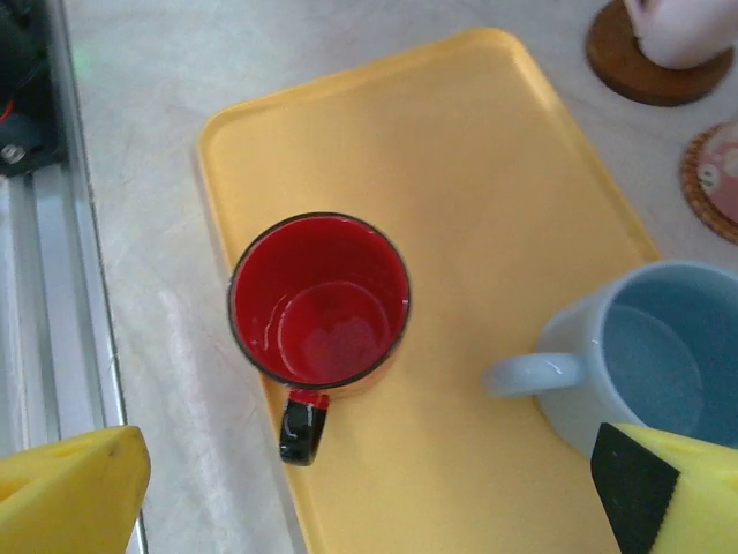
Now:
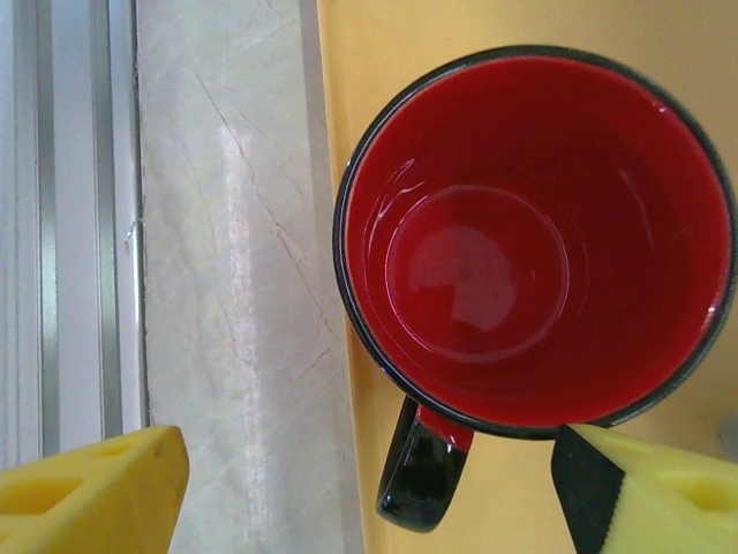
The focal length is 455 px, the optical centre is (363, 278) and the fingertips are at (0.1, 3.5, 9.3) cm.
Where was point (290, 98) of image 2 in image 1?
[204, 258]
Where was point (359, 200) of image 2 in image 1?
[241, 309]
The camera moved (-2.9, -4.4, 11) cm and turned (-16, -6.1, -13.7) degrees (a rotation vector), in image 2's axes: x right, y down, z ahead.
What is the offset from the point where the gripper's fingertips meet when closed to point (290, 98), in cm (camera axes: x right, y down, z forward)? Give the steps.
In image 1: (204, 258)
Lens distortion: small
Corrected for the turn = (204, 258) rotated by (16, 6.1, 13.7) degrees = (273, 96)
Disparity in x = 273 − 290 = -17 px
Pixels from centre = 273 − 363 = -90 px
Depth = (focal length × move right − pixels from centre × move ahead) ÷ disparity = (455 × (-2.9) − (-90) × 11) ÷ (-17) = (-1319.5 − (-990)) ÷ (-17) = -329.5 ÷ (-17) = 19.4 cm
Right of the camera = (x − centre x) × depth ÷ focal length = (290 − 363) × 19.4 ÷ 455 = -3.1 cm
Down from the camera = (y − centre y) × depth ÷ focal length = (98 − 278) × 19.4 ÷ 455 = -7.7 cm
Offset = (right, down, depth) − fingertips = (-3.1, -7.7, 19.4) − (0.1, 3.5, 9.3) = (-3.2, -11.2, 10.1) cm
Between the fingers? no
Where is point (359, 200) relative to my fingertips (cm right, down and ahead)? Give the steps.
In image 1: (241, 309)
Lens distortion: small
Corrected for the turn = (241, 309) rotated by (16, 6.1, 13.7) degrees = (300, 158)
Disparity in x = 300 − 359 = -59 px
Pixels from centre = 300 − 363 = -63 px
Depth = (focal length × move right − pixels from centre × move ahead) ÷ disparity = (455 × (-2.9) − (-63) × 11) ÷ (-59) = (-1319.5 − (-693)) ÷ (-59) = -626.5 ÷ (-59) = 10.6 cm
Right of the camera = (x − centre x) × depth ÷ focal length = (359 − 363) × 10.6 ÷ 455 = -0.1 cm
Down from the camera = (y − centre y) × depth ÷ focal length = (200 − 278) × 10.6 ÷ 455 = -1.8 cm
Offset = (right, down, depth) − fingertips = (-0.1, -1.8, 10.6) − (0.1, 3.5, 9.3) = (-0.2, -5.3, 1.3) cm
Between the fingers? no
